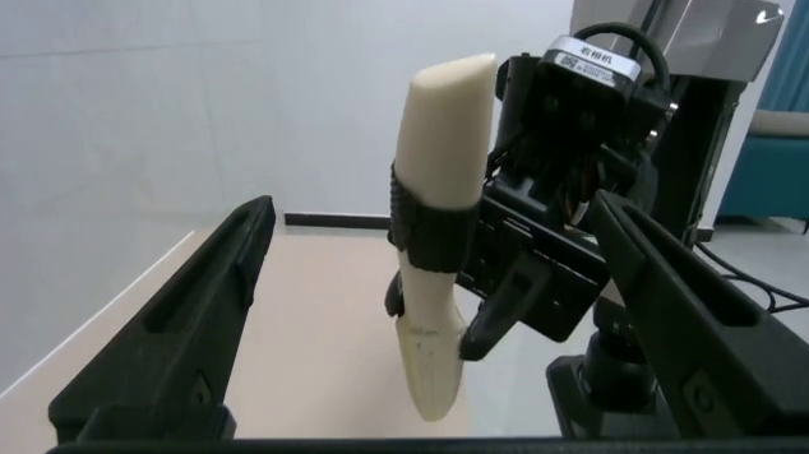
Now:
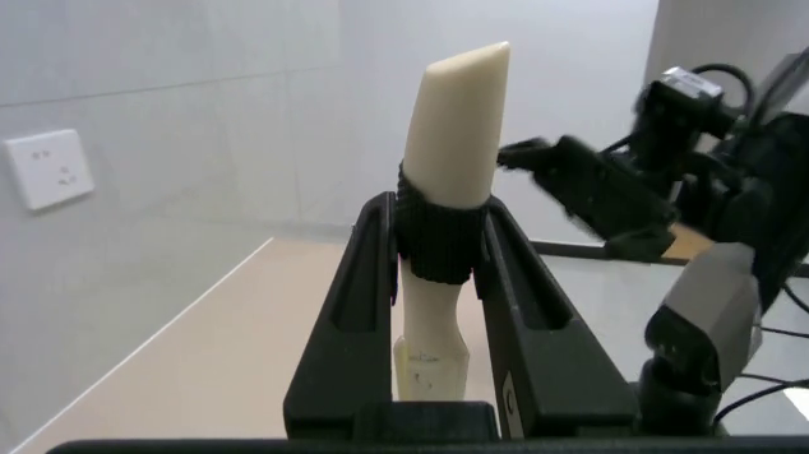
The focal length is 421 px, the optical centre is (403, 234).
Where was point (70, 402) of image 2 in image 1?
out of view
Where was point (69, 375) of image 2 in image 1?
out of view
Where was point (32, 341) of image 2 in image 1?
out of view
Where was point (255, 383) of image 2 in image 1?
hidden
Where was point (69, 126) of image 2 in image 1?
out of view
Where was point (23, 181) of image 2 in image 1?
out of view
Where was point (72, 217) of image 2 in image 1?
out of view
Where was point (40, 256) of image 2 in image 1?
out of view
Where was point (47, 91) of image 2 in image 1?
out of view
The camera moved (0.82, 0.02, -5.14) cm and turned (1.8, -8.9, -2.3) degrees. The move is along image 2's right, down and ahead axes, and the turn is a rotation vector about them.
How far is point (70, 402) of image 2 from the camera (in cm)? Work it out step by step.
Match in image 1: out of view, so can't triangulate
Depth by eye ~ 59.8 cm
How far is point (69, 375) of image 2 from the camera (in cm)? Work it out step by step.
Match in image 1: out of view, so can't triangulate
Depth by eye ~ 59.6 cm
